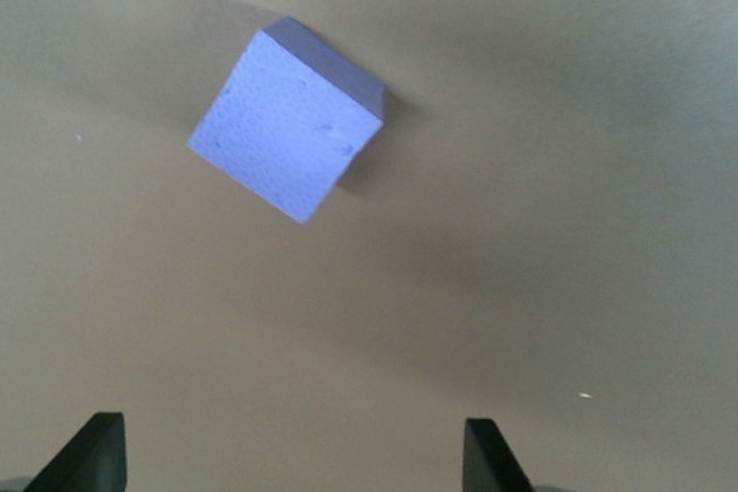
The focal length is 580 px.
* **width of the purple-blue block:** 2.3 inches.
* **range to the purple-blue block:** 9.2 inches.
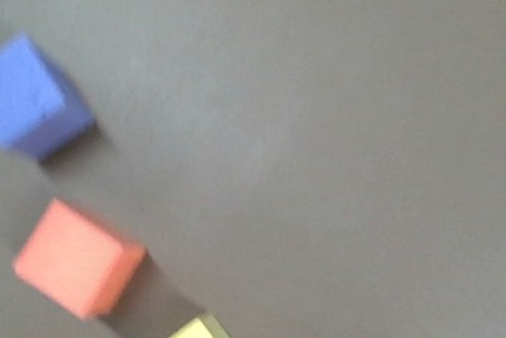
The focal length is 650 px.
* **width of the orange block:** 3.1 inches.
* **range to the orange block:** 18.2 inches.
